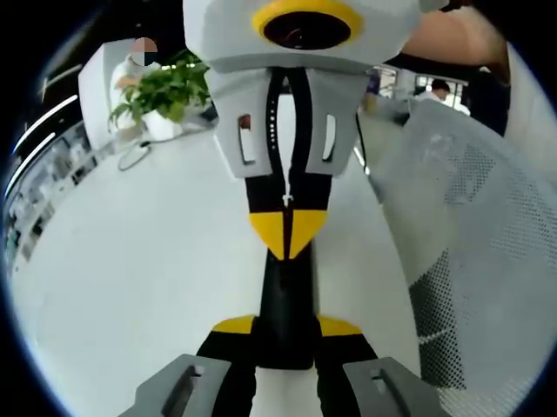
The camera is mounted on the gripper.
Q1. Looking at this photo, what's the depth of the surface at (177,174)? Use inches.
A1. 11.6 in

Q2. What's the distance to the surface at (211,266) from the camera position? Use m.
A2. 0.159 m

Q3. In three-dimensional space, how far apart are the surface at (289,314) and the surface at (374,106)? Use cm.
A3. 335.4 cm

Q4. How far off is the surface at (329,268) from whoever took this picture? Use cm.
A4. 15.5 cm

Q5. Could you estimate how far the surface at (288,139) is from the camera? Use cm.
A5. 37.3 cm

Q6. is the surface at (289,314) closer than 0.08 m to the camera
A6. Nope

